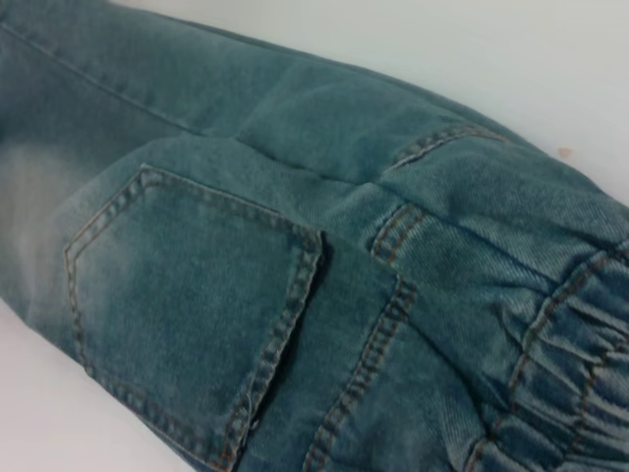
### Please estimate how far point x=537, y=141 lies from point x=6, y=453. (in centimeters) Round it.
29

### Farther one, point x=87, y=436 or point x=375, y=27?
point x=375, y=27

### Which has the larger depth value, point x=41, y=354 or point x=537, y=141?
point x=41, y=354

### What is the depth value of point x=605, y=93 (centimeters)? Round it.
26

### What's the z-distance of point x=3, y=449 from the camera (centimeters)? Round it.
30

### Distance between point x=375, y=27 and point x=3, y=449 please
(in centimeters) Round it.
29

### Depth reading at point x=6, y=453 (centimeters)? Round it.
29

